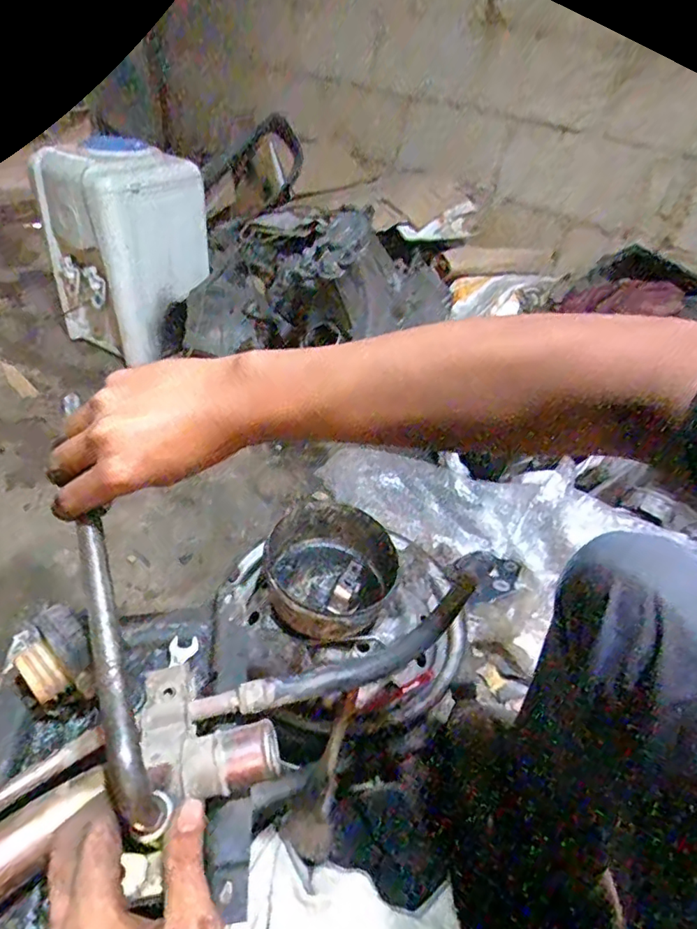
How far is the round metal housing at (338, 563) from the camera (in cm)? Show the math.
Edge pixels: (328, 499), (328, 644)
Actual span ≈ 21.6 cm
Span in pixels = 644 - 499 = 145 px
Focal length ≈ 550 px
Distance from the camera = focal length × actual span / span in pixels = 550 × 21.6 / 145 = 81.9 cm
